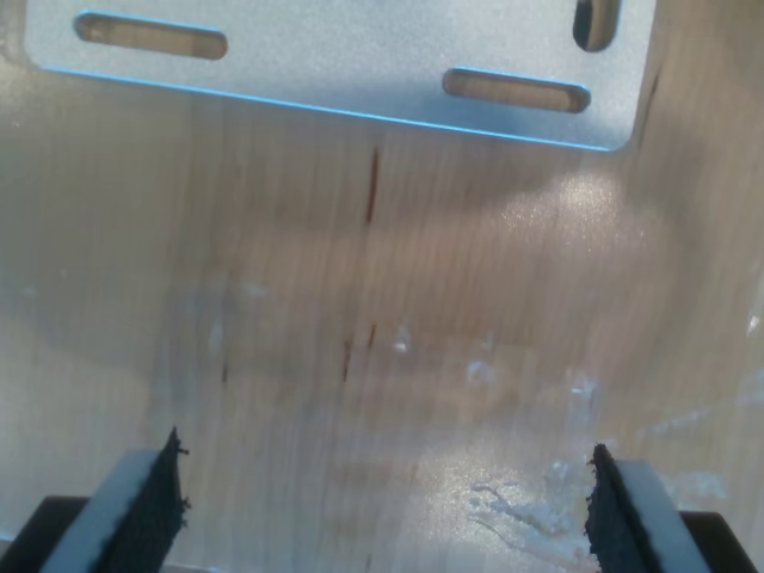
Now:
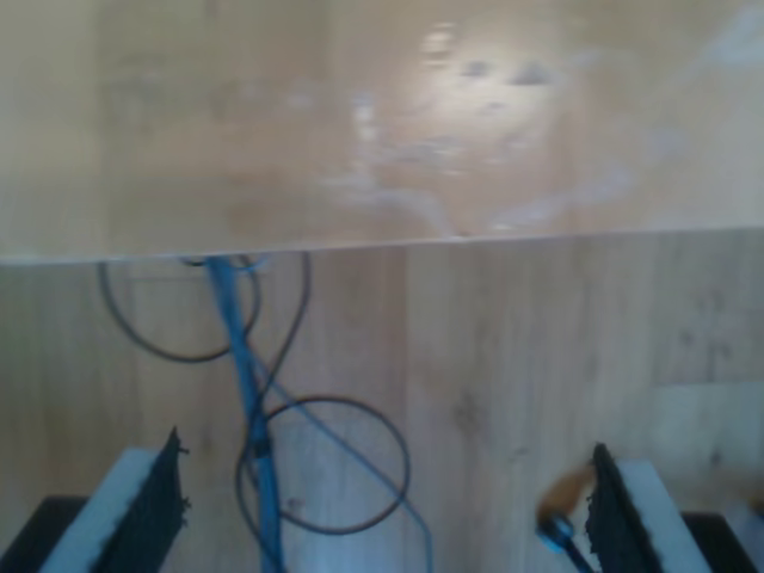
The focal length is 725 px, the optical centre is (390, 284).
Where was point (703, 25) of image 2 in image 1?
out of view
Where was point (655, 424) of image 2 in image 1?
out of view
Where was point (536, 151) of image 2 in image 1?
out of view
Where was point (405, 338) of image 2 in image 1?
out of view
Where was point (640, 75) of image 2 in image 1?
out of view
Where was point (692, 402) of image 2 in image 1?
out of view
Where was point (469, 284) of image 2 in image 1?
out of view
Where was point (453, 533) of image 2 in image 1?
out of view
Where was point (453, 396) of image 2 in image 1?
out of view
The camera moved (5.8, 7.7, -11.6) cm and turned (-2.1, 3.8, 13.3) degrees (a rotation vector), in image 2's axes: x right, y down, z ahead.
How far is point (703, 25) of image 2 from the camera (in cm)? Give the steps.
Match in image 1: out of view, so can't triangulate
Depth by eye ~ 29.3 cm
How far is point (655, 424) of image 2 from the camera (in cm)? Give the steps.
Match in image 1: out of view, so can't triangulate
Depth by eye ~ 34.8 cm
